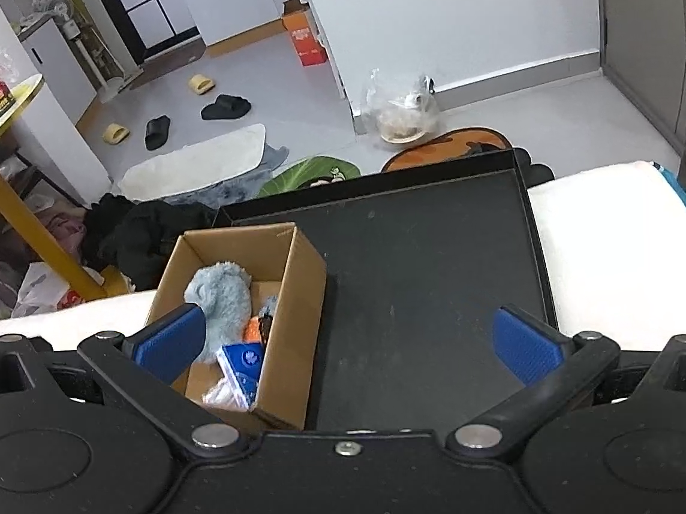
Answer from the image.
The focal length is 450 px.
Operator: Suppose the image is mirrored across its horizontal midline. Is the plush toy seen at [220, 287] then right or left of centre?
Robot: left
Operator: From the middle of the image, which direction, left or right, should a sideways sweep go so that it meets the plush toy on its way to the border?
Robot: left
